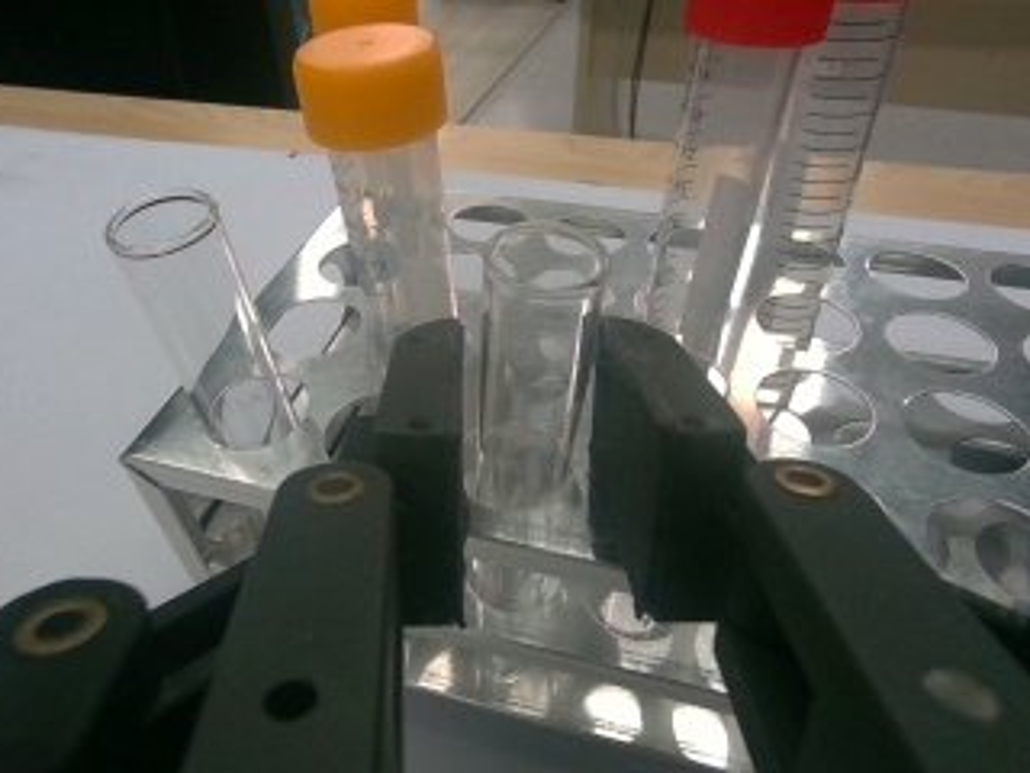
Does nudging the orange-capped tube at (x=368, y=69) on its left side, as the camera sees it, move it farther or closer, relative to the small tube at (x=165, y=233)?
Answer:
Farther
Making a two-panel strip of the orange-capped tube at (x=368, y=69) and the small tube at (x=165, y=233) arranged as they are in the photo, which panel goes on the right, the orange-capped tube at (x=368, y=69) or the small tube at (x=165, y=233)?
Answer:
The orange-capped tube
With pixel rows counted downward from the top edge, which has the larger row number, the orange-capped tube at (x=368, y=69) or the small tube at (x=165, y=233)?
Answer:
The small tube
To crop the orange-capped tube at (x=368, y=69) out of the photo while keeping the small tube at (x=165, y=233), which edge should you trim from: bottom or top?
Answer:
Top
